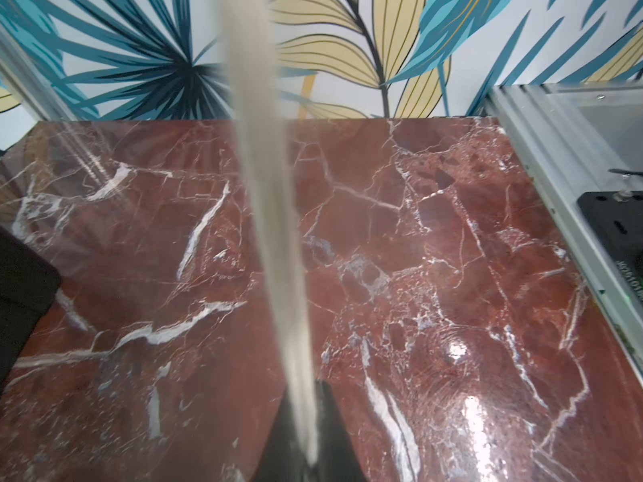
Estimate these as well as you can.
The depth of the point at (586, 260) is 271 mm.
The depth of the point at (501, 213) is 304 mm.
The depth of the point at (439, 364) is 221 mm.
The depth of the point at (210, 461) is 184 mm.
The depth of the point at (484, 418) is 202 mm.
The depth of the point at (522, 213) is 304 mm.
